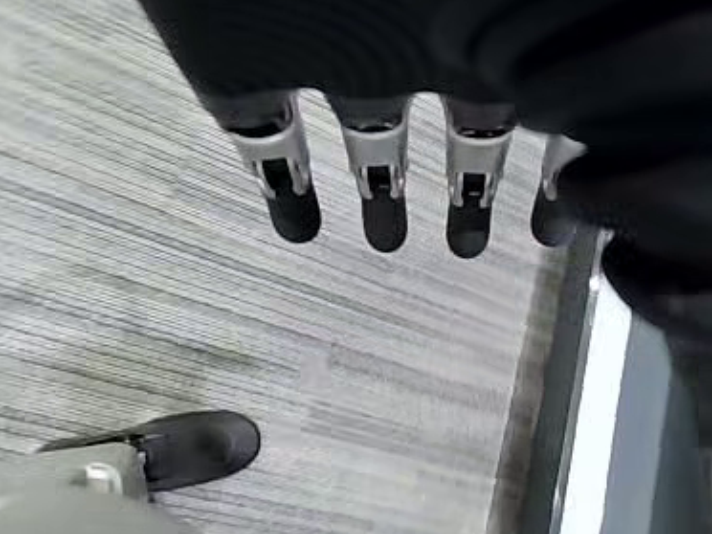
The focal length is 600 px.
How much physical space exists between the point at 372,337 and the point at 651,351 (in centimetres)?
30.3

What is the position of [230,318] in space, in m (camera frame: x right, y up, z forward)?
(-0.123, -0.054, 0.638)

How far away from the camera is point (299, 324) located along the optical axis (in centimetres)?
65.3

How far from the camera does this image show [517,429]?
69.2 centimetres

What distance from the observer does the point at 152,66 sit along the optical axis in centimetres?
67.5

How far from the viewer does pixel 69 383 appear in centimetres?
59.3

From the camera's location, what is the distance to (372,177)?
0.593 ft

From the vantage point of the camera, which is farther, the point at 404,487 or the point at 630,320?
the point at 404,487

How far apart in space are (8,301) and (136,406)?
140 mm

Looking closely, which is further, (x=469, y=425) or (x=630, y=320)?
(x=469, y=425)

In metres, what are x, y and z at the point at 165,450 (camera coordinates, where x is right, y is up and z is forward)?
(-0.166, -0.165, 0.562)

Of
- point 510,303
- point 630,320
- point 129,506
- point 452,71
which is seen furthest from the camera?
point 510,303

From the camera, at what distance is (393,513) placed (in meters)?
0.634

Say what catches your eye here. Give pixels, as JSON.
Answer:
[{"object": "grey wood-look floor", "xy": [73, 221]}]

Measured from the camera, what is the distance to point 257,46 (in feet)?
0.297

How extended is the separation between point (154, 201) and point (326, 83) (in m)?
0.579

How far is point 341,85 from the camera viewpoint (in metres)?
0.098

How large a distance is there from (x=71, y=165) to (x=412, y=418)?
0.414 m
